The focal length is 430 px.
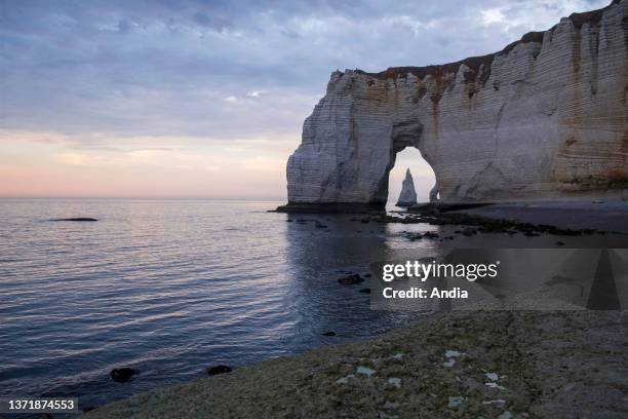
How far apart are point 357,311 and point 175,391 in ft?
16.9

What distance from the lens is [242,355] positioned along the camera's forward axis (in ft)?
24.5

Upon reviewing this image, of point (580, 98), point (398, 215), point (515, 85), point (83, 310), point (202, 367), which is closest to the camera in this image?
point (202, 367)

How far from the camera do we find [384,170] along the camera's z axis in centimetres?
5391

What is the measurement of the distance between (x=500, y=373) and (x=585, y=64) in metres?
37.6

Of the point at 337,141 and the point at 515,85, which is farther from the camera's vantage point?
the point at 337,141

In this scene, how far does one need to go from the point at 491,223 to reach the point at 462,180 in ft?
52.3

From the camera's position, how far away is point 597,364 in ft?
15.1

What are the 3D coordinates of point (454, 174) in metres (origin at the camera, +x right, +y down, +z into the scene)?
(15.31, -3.87, 47.22)

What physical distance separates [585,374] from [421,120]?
49.7m

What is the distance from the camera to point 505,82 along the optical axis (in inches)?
1640

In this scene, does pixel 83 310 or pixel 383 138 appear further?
pixel 383 138

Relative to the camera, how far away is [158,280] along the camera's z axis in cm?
1438

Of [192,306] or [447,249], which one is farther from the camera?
[447,249]

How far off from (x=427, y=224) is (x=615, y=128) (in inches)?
630

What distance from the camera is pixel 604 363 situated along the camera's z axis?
4.60 m

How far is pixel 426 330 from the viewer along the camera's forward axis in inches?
252

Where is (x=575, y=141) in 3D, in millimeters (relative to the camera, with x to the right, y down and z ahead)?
(20890, -5458, 34562)

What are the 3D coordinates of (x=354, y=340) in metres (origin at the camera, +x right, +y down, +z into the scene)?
(0.75, 2.41, 7.95)

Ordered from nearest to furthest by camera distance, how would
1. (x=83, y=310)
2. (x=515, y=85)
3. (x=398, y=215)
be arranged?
(x=83, y=310), (x=515, y=85), (x=398, y=215)

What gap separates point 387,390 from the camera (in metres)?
4.38

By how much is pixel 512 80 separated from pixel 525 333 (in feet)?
134

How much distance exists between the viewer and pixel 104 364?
7.19 meters
